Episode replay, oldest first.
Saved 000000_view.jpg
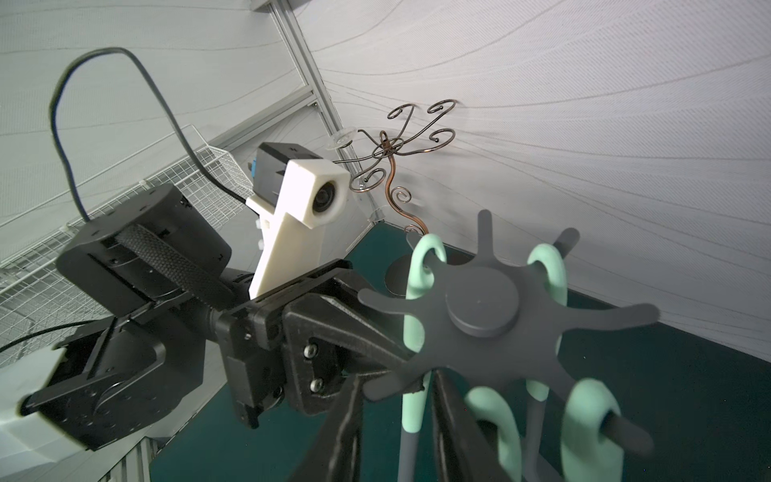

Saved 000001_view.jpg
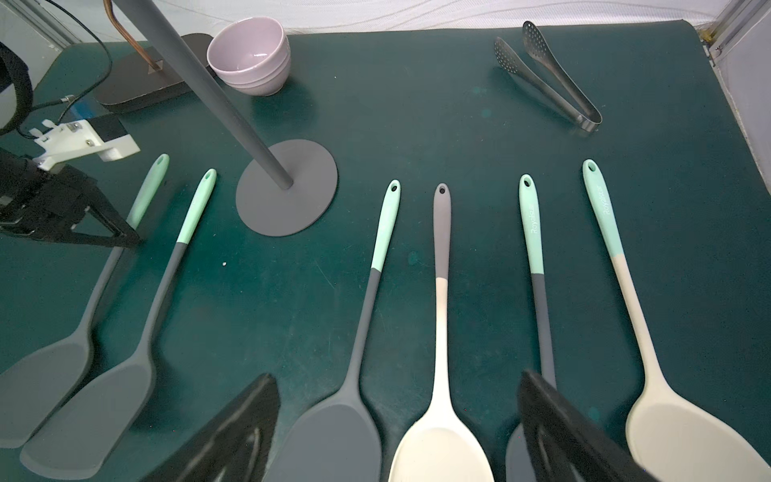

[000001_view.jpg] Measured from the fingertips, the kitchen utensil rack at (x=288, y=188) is 315 millimetres away.
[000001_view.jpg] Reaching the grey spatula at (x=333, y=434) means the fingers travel 53 millimetres left, 160 millimetres down and 75 millimetres forward.
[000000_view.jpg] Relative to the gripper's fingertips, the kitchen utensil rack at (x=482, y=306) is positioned 36 millimetres right, 14 millimetres up and 24 millimetres forward.
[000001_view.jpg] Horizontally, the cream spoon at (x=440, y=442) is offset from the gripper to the right.
